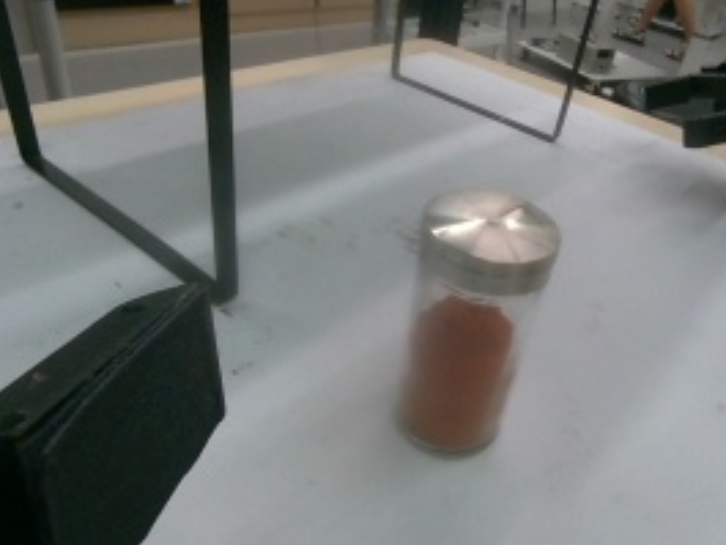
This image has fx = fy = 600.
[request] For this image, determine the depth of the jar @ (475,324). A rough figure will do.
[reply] 20cm
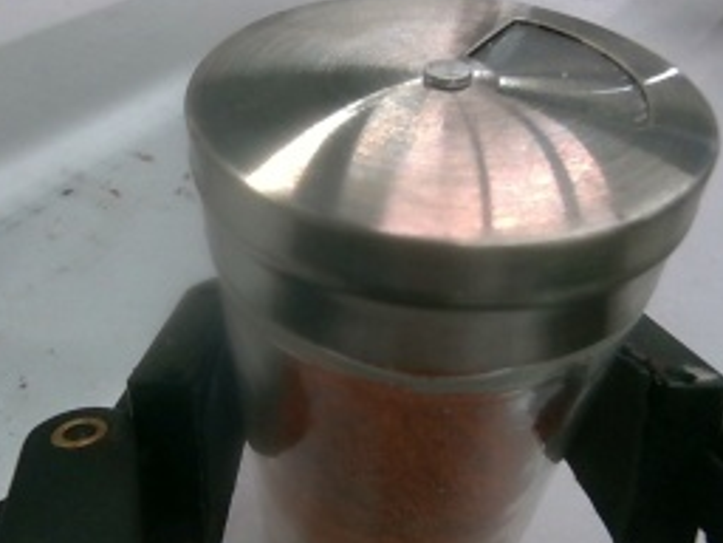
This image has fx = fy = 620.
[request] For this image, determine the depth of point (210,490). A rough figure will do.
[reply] 7cm
